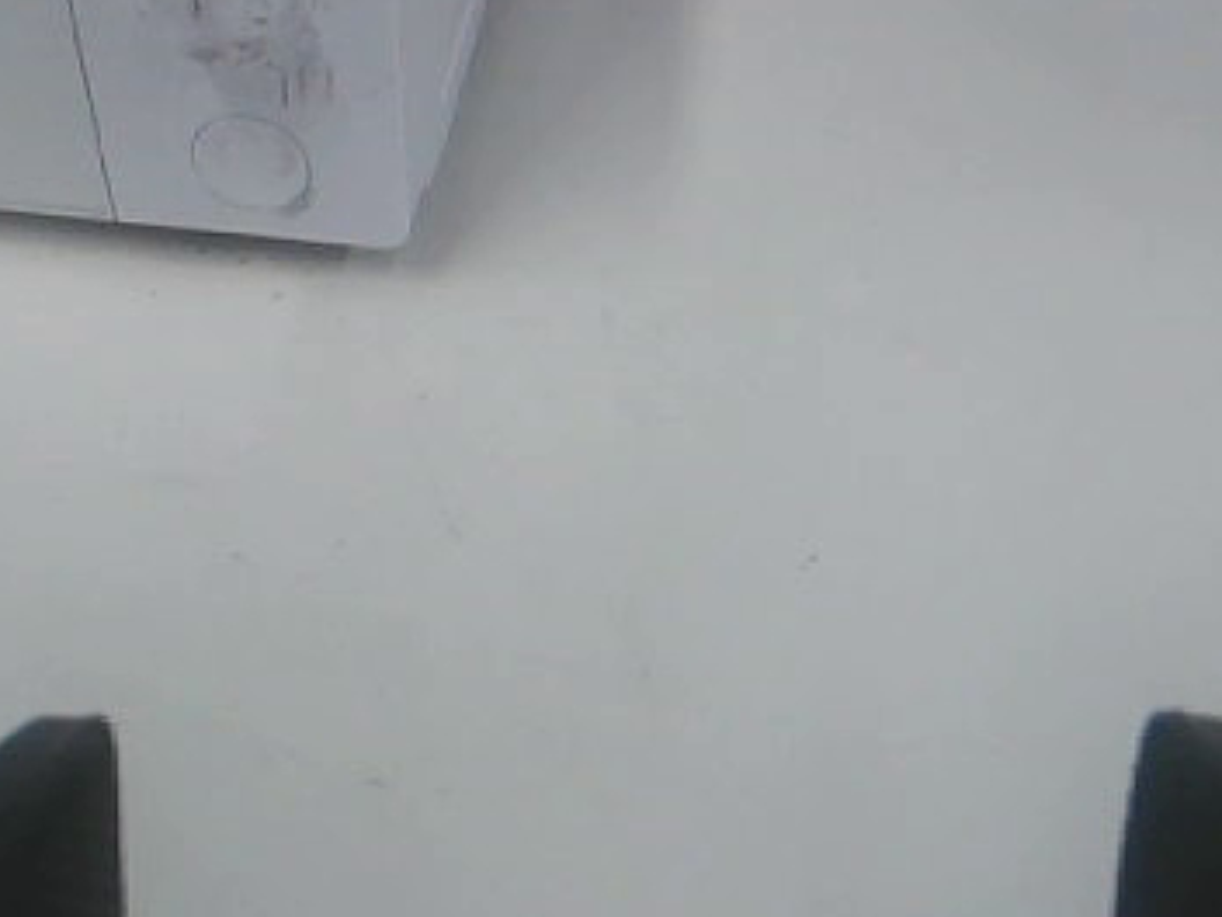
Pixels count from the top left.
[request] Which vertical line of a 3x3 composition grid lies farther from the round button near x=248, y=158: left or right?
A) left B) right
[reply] B
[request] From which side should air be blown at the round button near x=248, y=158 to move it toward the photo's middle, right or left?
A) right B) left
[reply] B
